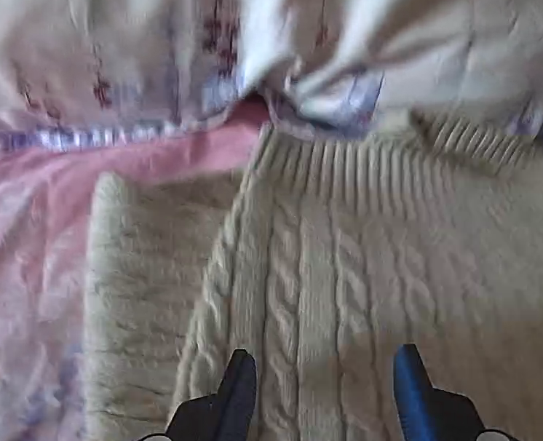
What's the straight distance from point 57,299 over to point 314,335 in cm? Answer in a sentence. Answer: As the crow flies, point 57,299 to point 314,335 is 11.6 centimeters.
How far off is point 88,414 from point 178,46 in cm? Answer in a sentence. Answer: The distance of point 178,46 from point 88,414 is about 16.9 centimeters.
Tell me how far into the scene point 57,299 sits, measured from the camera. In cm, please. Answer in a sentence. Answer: The estimated depth of point 57,299 from the camera is 18.3 centimeters.
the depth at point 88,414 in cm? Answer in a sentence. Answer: Point 88,414 lies at roughly 13.7 centimeters from the camera.
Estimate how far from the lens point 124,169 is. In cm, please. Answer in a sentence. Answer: Point 124,169 sits 23.9 centimeters from the camera.
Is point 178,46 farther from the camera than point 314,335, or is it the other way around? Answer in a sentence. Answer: Comparing point 178,46 with point 314,335, the object at greater depth is point 178,46.
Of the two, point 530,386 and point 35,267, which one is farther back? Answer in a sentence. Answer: Of point 530,386 and point 35,267, the one farther from the camera is point 35,267.
